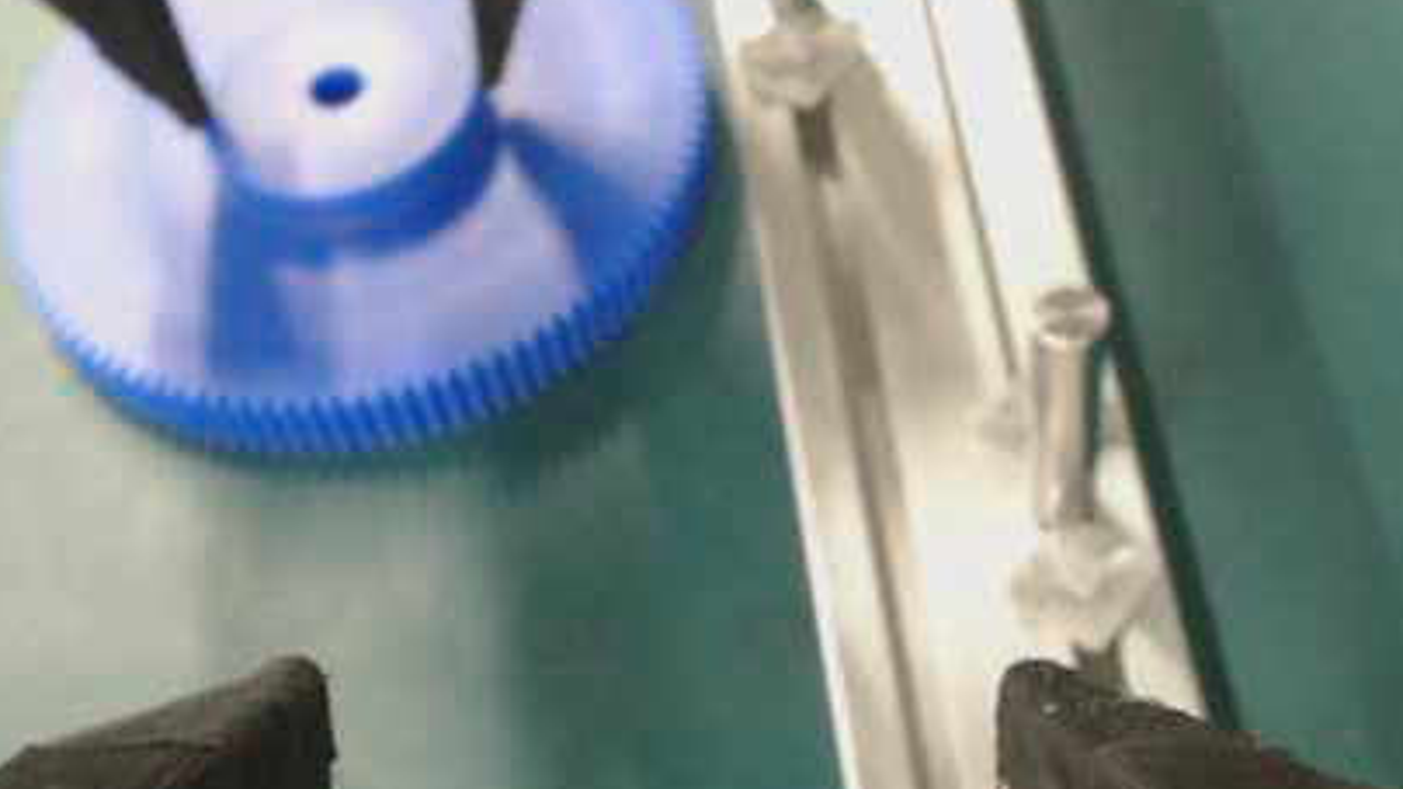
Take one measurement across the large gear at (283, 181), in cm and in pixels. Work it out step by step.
Actual size ≈ 15.0 cm
Endpoints: (7, 237), (709, 96)
Size in the image = √((709 − 7)² + (237 − 96)²) = 716 px
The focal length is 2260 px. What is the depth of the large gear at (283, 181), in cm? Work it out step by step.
Distance from the camera = focal length × actual size ÷ size in the image = 2260 × 15.0 ÷ 716 = 47.3 cm
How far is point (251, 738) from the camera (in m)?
0.13
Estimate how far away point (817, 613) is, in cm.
41.3
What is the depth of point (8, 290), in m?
0.48
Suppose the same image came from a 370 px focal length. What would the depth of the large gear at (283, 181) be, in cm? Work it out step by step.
Distance from the camera = focal length × actual size ÷ size in the image = 370 × 15.0 ÷ 716 = 7.8 cm
